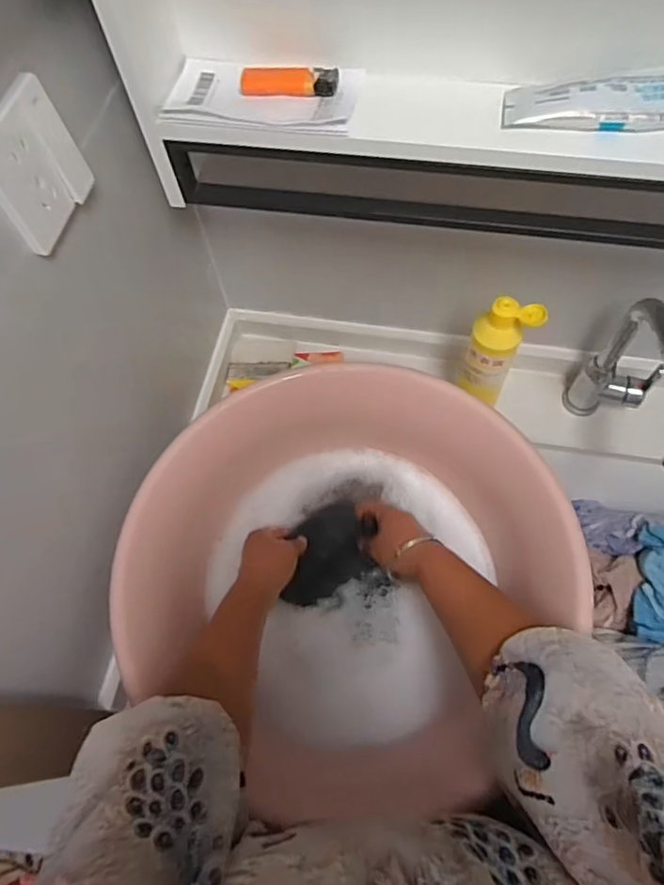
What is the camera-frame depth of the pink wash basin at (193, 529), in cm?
58.9
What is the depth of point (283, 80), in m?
0.46
